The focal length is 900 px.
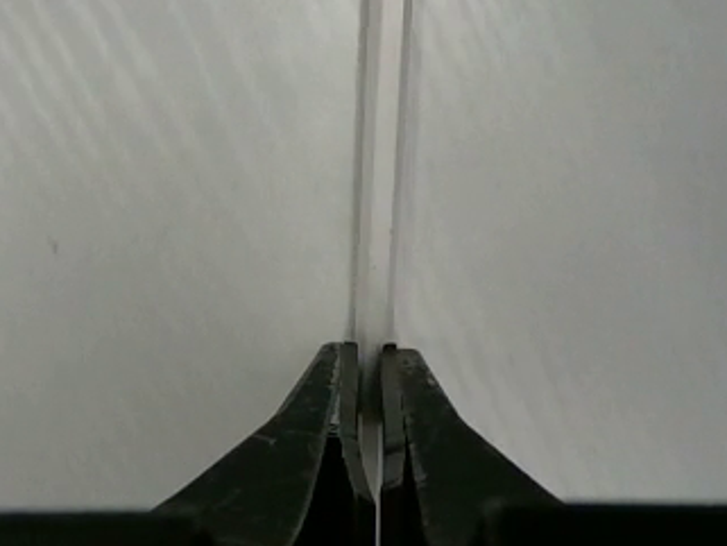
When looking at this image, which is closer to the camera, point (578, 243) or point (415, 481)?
point (415, 481)

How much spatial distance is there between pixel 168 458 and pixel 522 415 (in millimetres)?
63

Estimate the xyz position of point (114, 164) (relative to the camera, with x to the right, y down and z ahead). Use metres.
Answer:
(-0.041, -0.018, 0.145)

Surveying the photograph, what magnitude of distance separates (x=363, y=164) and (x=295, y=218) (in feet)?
0.048

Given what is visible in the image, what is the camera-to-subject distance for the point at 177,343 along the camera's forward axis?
153 mm

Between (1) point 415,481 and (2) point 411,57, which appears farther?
(2) point 411,57

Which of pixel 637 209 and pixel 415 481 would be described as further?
pixel 637 209

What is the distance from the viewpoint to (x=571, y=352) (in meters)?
0.163

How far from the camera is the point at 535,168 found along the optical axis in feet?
0.509

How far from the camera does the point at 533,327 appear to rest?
0.161 meters

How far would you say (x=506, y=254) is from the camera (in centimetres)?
15.8

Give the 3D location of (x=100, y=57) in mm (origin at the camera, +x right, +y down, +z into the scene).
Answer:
(-42, -35, 142)

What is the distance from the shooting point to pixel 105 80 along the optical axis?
0.468ft

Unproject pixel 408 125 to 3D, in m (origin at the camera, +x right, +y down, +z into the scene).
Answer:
(0.008, -0.025, 0.151)

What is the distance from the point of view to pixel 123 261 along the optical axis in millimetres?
149

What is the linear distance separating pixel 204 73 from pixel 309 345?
0.161 feet

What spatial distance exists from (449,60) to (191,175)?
0.047 m

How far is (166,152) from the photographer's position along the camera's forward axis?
0.146m

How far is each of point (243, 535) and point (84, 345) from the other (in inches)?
3.42

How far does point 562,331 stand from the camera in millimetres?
162
